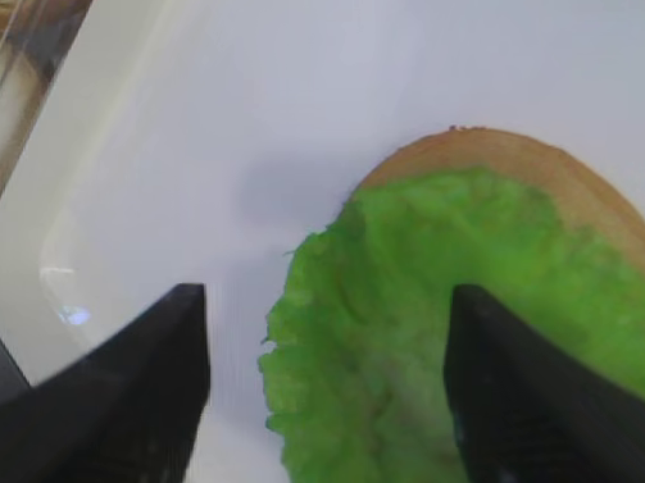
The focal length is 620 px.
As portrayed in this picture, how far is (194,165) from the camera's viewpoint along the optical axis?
24.6 cm

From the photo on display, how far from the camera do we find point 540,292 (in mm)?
153

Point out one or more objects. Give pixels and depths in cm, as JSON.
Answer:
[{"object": "leaf", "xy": [405, 311], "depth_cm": 17.2}]

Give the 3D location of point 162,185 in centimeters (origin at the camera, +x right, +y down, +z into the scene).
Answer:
(-6.5, -2.3, 25.5)

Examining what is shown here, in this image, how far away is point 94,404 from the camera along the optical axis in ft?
0.248

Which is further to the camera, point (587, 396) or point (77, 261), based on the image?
point (77, 261)

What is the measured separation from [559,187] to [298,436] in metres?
0.104

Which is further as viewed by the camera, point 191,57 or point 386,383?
point 191,57

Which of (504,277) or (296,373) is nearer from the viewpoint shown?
(504,277)

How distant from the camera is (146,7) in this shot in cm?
25.4

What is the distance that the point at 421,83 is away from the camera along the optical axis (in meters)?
0.194

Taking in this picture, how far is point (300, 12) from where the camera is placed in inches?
8.64

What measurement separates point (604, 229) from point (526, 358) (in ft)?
0.234

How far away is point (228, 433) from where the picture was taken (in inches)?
9.12

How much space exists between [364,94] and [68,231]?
0.159 metres

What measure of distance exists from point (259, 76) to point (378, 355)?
11.4 cm

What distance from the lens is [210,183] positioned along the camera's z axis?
0.241m

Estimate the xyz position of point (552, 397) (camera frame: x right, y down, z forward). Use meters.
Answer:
(0.028, 0.019, 0.078)
